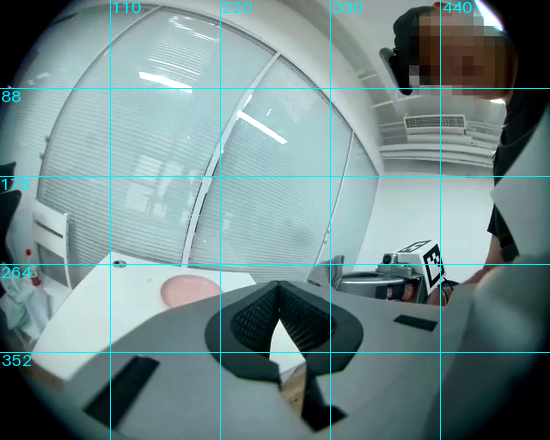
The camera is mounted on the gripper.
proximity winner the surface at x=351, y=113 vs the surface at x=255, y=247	The surface at x=255, y=247
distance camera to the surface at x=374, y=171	63.4 inches
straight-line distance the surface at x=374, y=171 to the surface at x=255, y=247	79.0 inches
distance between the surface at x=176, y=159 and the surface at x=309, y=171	33.6 inches
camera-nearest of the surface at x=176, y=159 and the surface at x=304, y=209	The surface at x=176, y=159
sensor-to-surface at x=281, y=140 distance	30.1 inches
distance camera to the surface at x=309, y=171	36.8 inches
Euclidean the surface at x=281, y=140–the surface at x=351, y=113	45.3 inches
